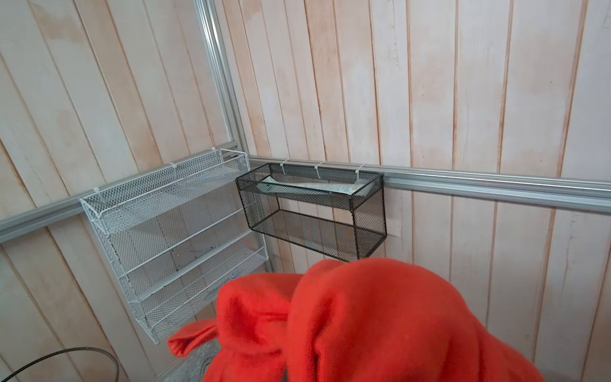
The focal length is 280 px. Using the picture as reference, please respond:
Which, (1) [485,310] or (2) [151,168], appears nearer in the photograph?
(1) [485,310]

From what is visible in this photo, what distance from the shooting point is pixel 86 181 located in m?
0.602

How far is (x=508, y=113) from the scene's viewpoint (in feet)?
1.348

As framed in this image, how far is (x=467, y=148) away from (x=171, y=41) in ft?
2.252

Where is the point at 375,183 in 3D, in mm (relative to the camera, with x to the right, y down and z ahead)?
(133, -13, 531)

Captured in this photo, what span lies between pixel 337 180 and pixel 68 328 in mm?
635

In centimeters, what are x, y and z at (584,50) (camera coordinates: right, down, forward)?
(34.9, -16.4, 34.0)

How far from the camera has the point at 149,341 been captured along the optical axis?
0.722 meters

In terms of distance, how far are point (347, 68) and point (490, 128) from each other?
0.278m

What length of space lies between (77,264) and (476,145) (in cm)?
80.1

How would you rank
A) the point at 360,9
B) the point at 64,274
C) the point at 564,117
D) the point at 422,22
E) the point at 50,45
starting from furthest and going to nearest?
the point at 64,274 > the point at 50,45 > the point at 360,9 > the point at 422,22 > the point at 564,117

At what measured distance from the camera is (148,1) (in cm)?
64.1

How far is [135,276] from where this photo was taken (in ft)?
2.129

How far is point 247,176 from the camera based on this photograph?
2.231 feet

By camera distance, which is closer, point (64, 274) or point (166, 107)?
point (64, 274)

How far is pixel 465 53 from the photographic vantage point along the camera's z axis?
421mm

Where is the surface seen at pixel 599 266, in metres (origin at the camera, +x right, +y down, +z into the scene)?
(0.432, 0.103, 0.397)

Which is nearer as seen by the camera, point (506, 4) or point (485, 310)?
point (506, 4)

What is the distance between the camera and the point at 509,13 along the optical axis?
374mm

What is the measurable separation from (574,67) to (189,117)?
0.753m

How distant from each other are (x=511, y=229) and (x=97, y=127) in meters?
0.817

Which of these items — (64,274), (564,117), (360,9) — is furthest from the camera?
(64,274)

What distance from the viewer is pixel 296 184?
647 millimetres
